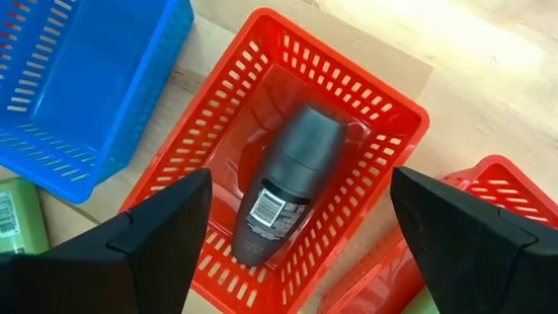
From the jaws, the red basket at [386, 127] is off to the right as seen in the photo.
In this shot, the vertical image direction of the grey tube with respect to the red basket at [386, 127] is down.
The photo shows the grey tube, relative to the red basket at [386, 127], on the left.
